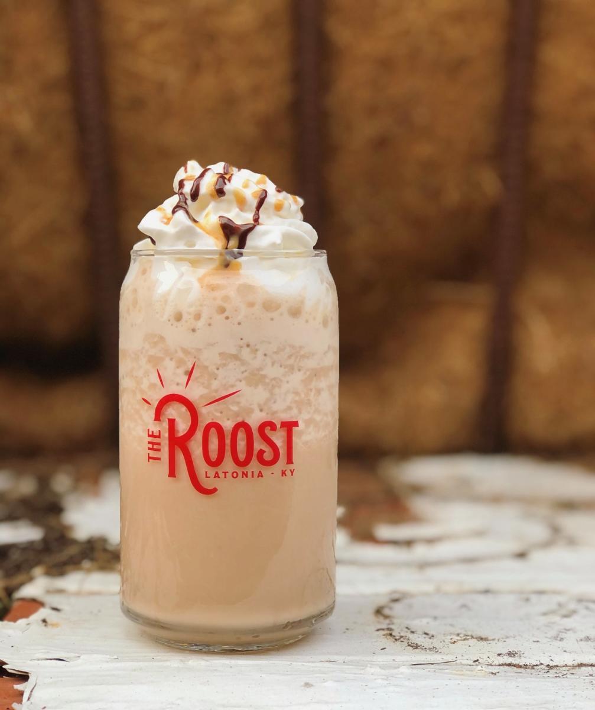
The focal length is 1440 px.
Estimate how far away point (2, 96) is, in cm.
68.5
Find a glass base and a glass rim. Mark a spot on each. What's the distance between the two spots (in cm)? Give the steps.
Glass base: pixel (227, 636), depth ≈ 49.2 cm
Glass rim: pixel (230, 252), depth ≈ 48.2 cm
Offset across the image ≈ 13.0 cm
Depth offset = 49.2 - 48.2 = 1.0 cm
Distance = sqrt(offset across the image^2 + depth offset^2) = sqrt(13.0^2 + 1.0^2) = 13.0 cm
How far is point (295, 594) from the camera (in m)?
0.50
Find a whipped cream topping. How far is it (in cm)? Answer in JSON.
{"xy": [226, 213], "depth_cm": 49.3}
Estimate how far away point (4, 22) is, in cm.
66.6
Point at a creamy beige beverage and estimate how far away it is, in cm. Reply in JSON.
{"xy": [230, 416], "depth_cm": 48.2}
